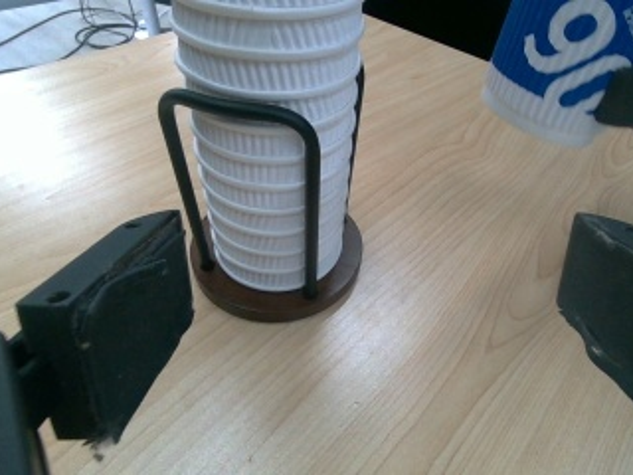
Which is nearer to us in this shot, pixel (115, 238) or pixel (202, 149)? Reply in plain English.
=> Of pixel (115, 238) and pixel (202, 149), the lower depth value goes to pixel (115, 238).
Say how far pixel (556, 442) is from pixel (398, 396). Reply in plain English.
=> Going straight from pixel (556, 442) to pixel (398, 396) covers 8.0 centimeters.
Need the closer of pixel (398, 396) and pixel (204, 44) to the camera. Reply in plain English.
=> Of pixel (398, 396) and pixel (204, 44), the camera is closer to pixel (204, 44).
